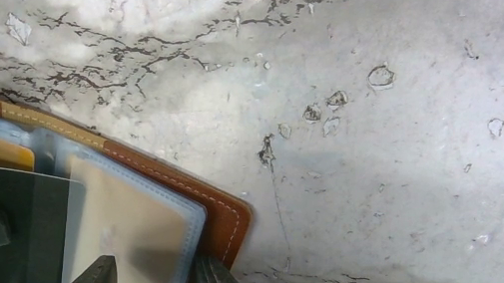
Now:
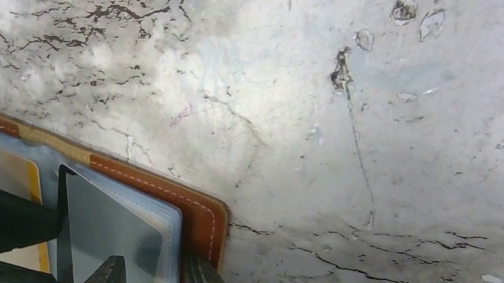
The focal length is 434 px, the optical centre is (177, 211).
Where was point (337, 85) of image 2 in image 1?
[264, 160]
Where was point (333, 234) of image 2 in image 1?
[259, 274]
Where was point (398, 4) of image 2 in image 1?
[308, 109]
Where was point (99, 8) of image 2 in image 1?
[60, 74]
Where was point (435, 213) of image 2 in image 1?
[334, 260]
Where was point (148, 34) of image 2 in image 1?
[105, 102]
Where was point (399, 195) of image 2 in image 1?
[309, 246]
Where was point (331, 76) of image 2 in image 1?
[259, 153]
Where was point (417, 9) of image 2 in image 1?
[321, 114]
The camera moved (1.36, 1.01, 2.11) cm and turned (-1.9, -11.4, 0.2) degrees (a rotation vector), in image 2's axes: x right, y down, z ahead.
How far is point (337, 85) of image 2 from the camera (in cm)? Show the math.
Match in image 1: (264, 160)
Lens distortion: small
With the camera's turn undone = (264, 160) rotated by (1.9, 11.4, -0.2) degrees = (359, 141)
Disparity in y = 141 - 85 = 56 px
Pixels from centre = 141 - 211 = -70 px
Depth = (focal length * move down - pixels from centre * move ahead) / disparity = (434 * 1.01 - (-70) * 2.11) / 56 = (438.34 - (-147.7)) / 56 = 586.04 / 56 = 10.5 cm
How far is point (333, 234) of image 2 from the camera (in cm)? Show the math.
Match in image 1: (259, 274)
Lens distortion: small
With the camera's turn undone = (259, 274) rotated by (1.9, 11.4, -0.2) degrees = (353, 262)
Disparity in y = 262 - 234 = 28 px
Pixels from centre = 262 - 211 = 51 px
Depth = (focal length * move down - pixels from centre * move ahead) / disparity = (434 * 1.01 - 51 * 2.11) / 28 = (438.34 - 107.61) / 28 = 330.73 / 28 = 11.8 cm
